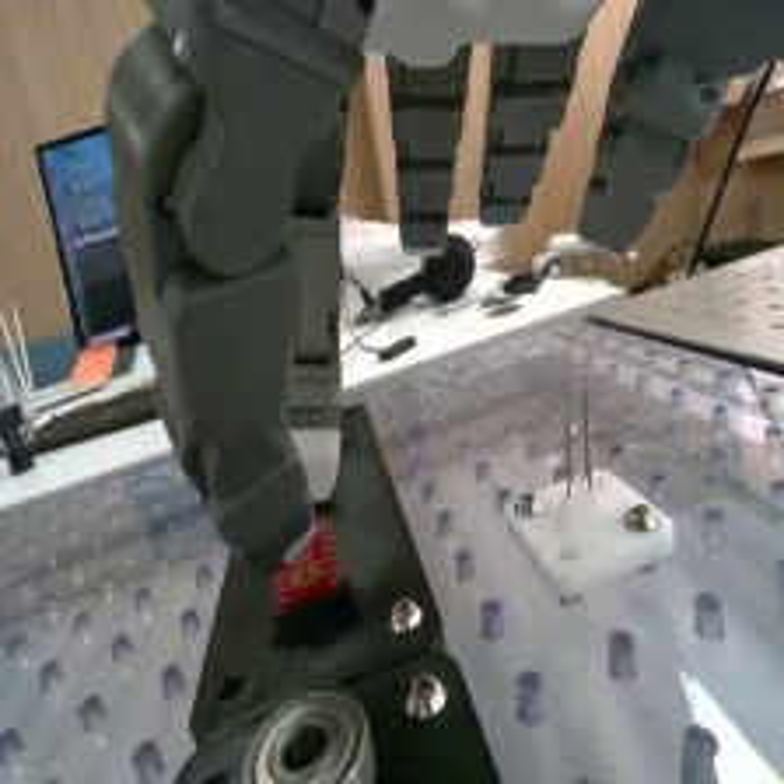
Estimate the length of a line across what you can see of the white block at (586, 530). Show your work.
Physical span: about 3.8 cm
Opposite edges: (528, 554), (648, 505)
Span in pixels = sqrt((648 - 528)^2 + (554 - 505)^2) = 130 px
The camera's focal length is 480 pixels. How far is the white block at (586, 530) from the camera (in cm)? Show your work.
Distance = focal length * physical span / span in pixels = 480 * 3.8 / 130 = 14.0 cm
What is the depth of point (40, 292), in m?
2.452
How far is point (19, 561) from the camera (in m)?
0.260
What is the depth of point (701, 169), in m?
2.885
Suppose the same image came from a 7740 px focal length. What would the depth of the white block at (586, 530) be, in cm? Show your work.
Distance = focal length * physical span / span in pixels = 7740 * 3.8 / 130 = 226.2 cm
